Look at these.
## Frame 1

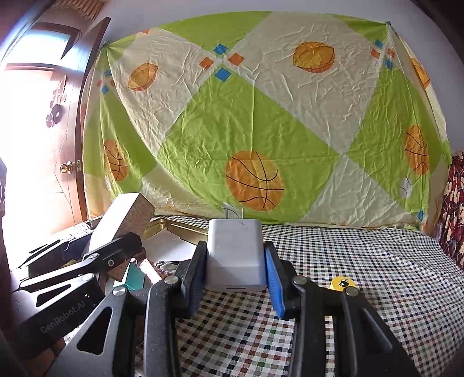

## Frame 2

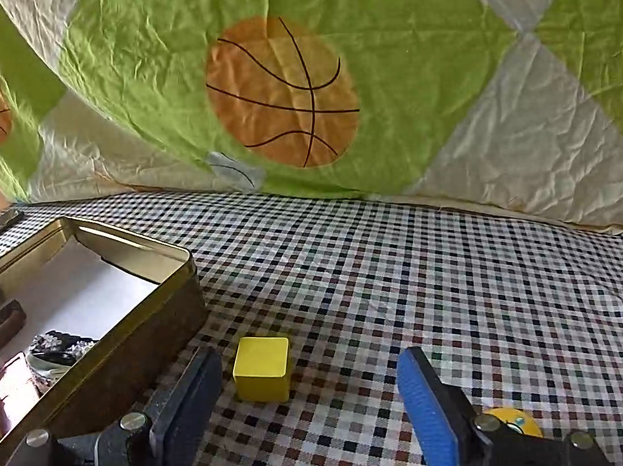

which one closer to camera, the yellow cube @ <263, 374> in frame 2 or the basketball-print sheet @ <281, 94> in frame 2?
The yellow cube sits closer.
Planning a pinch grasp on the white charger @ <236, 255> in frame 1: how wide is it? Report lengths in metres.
Maybe 0.03 m.
